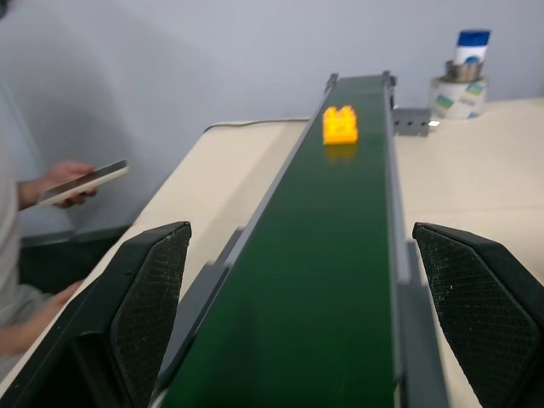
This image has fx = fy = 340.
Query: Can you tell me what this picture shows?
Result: Seen between two dark gripper fingers, a green conveyor belt on a pale table carries a yellow-orange studded block, with a person holding a flat device on the left and a blue-capped container in the back on the right.
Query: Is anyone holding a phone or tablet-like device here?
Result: Yes, a person on the left is holding one.
Query: In terms of depth, which comes first from the camera: the spot at (x=152, y=202) or the spot at (x=196, y=346)?
Result: spot at (x=196, y=346)
Query: What's the distance to the block at (x=341, y=125) from the camera position in inches?
Result: 13.1
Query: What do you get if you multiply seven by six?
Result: Seven times six is forty-two.
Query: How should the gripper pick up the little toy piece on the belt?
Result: Close the jaws gently on two opposite sides of it and lift it straight up.
Query: What's the length of the vector from the spot at (x=159, y=263) to the spot at (x=196, y=346) in inches?
Result: 2.9
